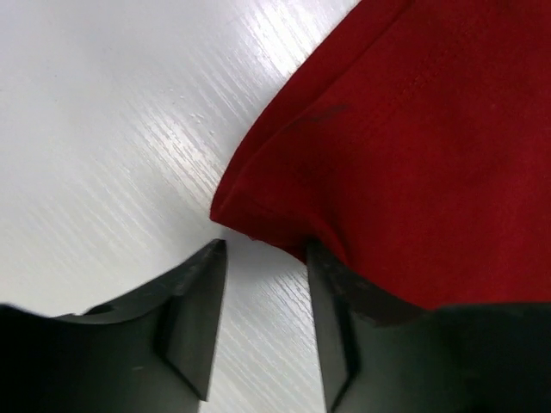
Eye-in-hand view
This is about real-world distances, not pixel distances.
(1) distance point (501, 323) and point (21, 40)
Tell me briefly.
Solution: Point (501, 323) and point (21, 40) are 17.4 centimeters apart.
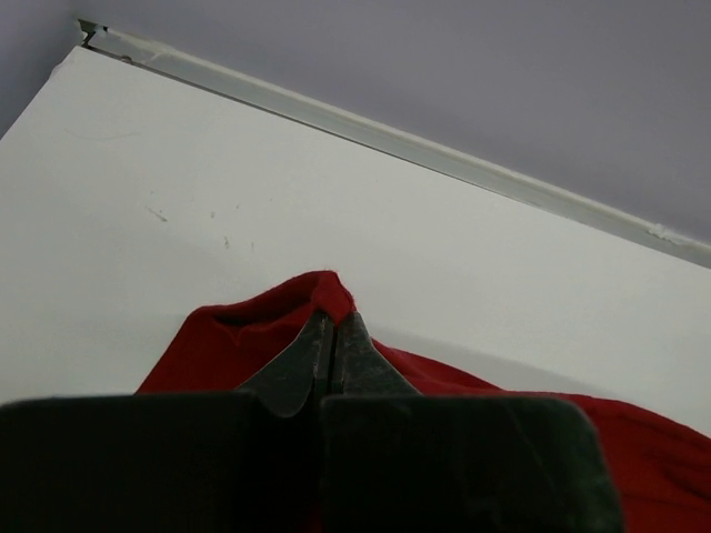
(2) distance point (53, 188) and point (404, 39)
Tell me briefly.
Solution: Point (53, 188) and point (404, 39) are 29.2 centimeters apart.
